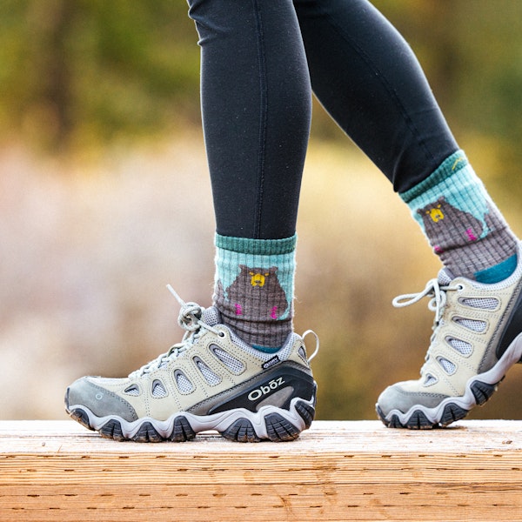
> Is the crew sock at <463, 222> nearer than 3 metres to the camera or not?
Yes.
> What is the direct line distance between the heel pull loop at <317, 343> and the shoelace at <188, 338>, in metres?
Around 0.19 metres, point to point.
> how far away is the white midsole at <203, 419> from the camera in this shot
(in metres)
That's 1.32 metres.
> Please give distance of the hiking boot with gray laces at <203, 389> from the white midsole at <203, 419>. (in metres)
The distance is about 0.03 metres.
